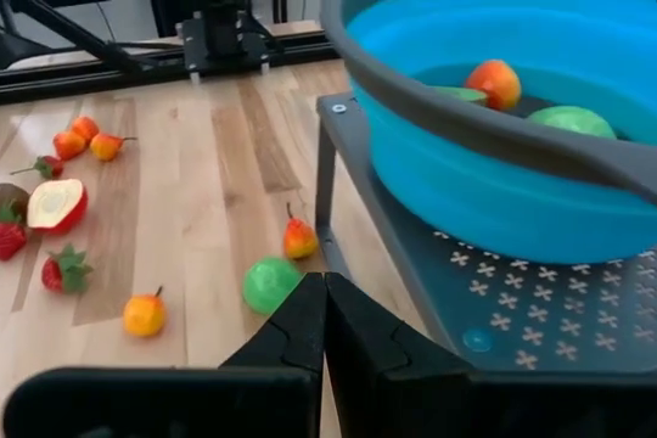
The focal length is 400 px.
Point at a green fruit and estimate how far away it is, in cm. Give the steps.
Position in the image: (274, 278)
Endpoints: (248, 304), (289, 262)
Apparent span = √((289 - 248)² + (304 - 262)²) = 59 px
True span ≈ 4.6 cm
Depth = focal length · true span / apparent span = 400 · 4.6 / 59 = 31.2 cm
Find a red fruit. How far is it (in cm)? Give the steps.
Position in the image: (65, 269)
Endpoints: (43, 268), (91, 268)
Apparent span = 91 - 43 = 48 px
True span ≈ 3.7 cm
Depth = focal length · true span / apparent span = 400 · 3.7 / 48 = 30.8 cm
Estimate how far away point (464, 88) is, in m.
0.23
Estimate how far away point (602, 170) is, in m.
0.09
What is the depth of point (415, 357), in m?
0.06
